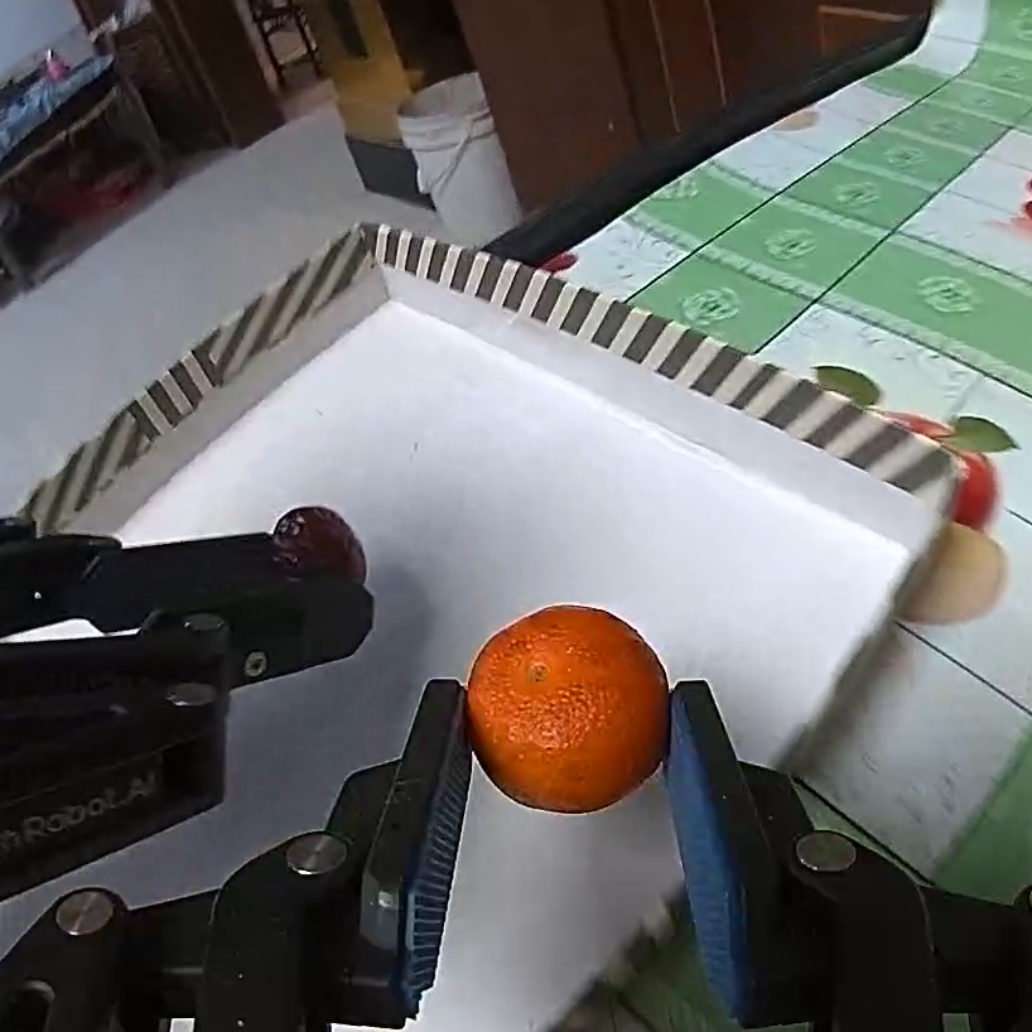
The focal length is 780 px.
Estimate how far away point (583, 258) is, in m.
0.309
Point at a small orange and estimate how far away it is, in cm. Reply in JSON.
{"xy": [570, 719], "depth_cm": 11.3}
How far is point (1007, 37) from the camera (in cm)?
37.2
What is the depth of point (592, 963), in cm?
14.1
